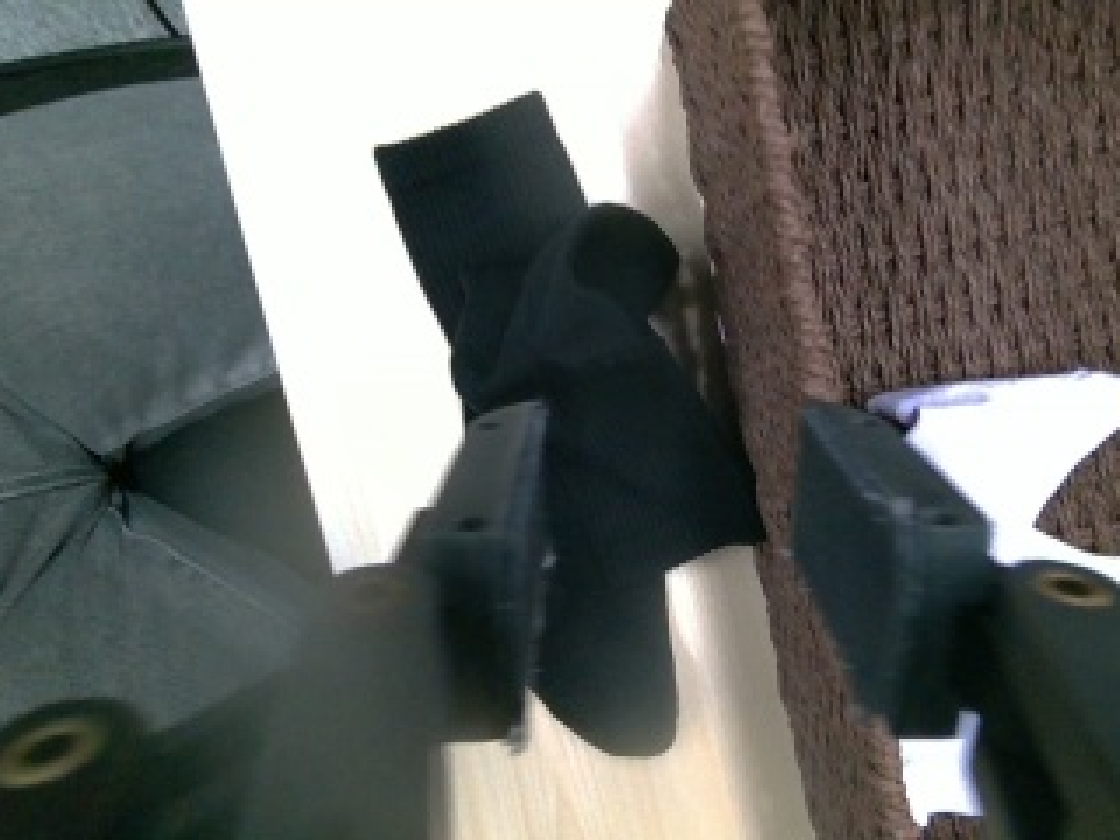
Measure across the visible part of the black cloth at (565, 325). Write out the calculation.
Actual span ≈ 24.3 cm
Endpoints: (500, 107), (674, 687)
Span in pixels = √((674 - 500)² + (687 - 107)²) = 606 px
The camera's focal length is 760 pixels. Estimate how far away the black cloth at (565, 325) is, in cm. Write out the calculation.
Distance = focal length × actual span / span in pixels = 760 × 24.3 / 606 = 30.5 cm
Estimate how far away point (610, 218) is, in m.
0.256
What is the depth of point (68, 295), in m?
0.407
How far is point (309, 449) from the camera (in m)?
0.314
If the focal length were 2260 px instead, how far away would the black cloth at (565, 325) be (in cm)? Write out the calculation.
Distance = focal length × actual span / span in pixels = 2260 × 24.3 / 606 = 90.6 cm
